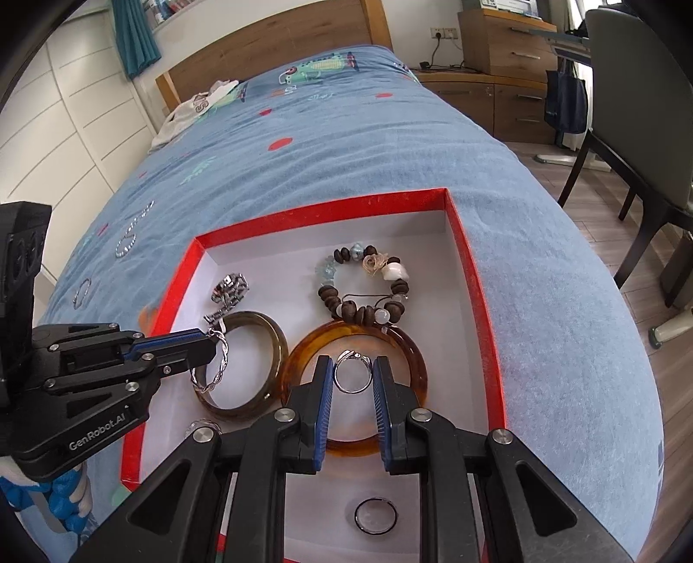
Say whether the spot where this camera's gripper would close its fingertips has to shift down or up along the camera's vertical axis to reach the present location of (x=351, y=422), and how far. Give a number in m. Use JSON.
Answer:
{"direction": "down", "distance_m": 0.027}

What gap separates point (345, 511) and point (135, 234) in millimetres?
486

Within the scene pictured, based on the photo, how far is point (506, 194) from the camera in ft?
0.649

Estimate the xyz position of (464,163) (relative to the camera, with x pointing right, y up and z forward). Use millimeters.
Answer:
(116, 137, 237)

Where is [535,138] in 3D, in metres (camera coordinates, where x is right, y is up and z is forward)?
(1.108, 0.951, 1.132)

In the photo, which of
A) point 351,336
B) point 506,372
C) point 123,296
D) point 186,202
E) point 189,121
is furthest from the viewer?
point 189,121

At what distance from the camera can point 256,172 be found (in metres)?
0.323

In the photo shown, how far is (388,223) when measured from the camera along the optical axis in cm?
17.3

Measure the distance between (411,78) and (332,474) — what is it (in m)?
1.205

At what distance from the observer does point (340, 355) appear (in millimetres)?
145

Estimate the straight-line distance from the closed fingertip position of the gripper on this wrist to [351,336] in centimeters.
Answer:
2.5

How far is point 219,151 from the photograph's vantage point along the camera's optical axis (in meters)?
0.476

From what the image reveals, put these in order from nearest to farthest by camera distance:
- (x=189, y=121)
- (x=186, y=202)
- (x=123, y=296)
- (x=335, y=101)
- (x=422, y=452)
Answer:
(x=422, y=452) < (x=123, y=296) < (x=186, y=202) < (x=335, y=101) < (x=189, y=121)

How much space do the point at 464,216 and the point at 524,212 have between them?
0.058m

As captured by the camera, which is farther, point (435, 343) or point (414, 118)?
point (414, 118)

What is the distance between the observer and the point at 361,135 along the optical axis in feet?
1.035

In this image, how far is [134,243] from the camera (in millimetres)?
318

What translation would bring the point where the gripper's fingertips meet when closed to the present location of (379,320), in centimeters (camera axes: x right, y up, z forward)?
(1.3, 2.4, 0.6)

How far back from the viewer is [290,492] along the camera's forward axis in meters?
0.108

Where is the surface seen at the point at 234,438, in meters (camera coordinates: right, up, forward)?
(-0.037, -0.045, 0.069)

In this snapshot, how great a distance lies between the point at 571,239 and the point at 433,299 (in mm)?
144

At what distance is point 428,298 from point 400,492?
106mm

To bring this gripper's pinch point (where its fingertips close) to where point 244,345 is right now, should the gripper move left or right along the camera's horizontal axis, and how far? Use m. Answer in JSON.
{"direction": "left", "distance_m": 0.073}

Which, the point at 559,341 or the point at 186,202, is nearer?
the point at 559,341

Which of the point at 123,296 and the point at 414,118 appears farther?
the point at 414,118

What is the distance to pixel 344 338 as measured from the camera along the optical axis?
0.150 metres

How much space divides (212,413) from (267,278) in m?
0.105
